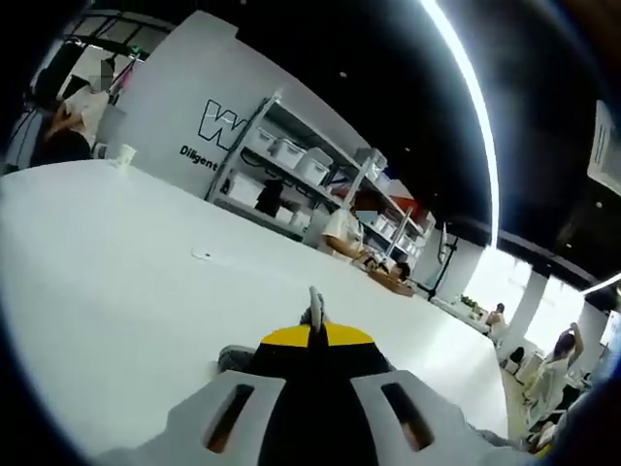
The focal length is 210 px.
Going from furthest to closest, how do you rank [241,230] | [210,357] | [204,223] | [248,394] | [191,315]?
[241,230] → [204,223] → [191,315] → [210,357] → [248,394]

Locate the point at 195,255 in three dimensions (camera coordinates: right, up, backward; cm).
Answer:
(-12.6, -2.4, -19.3)

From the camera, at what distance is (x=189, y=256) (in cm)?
18.4

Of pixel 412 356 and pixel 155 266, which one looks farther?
pixel 412 356

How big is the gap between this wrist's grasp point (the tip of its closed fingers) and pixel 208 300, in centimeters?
8.8

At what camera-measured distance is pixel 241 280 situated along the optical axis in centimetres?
20.4

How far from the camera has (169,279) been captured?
0.456ft

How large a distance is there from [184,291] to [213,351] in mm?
60

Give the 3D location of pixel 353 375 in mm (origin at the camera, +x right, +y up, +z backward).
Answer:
(15, -53, -63)

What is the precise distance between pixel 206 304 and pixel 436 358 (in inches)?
13.07

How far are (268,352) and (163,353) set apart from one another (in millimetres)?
71

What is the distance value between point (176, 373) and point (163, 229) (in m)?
0.174

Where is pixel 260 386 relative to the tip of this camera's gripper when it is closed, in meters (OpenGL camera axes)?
(-0.016, -0.002, 0.070)

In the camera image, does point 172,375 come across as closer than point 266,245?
Yes

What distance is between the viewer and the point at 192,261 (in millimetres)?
180

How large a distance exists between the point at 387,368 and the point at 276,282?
19.3 centimetres

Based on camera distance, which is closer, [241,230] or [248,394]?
[248,394]

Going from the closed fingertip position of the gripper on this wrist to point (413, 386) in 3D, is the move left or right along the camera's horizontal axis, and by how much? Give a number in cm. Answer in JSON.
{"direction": "right", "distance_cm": 3.8}

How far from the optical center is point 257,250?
0.981 ft

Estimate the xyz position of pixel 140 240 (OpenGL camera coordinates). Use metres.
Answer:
(-0.173, -0.007, -0.150)

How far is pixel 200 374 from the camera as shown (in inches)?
3.36

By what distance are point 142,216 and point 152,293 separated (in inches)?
5.13

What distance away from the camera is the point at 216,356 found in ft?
0.343

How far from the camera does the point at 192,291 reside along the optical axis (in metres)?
0.145

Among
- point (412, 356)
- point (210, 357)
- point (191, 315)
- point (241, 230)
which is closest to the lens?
point (210, 357)

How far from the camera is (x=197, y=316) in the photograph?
125 millimetres

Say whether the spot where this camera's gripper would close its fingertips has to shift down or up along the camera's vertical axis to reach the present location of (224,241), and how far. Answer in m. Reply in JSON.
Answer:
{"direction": "up", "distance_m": 0.039}
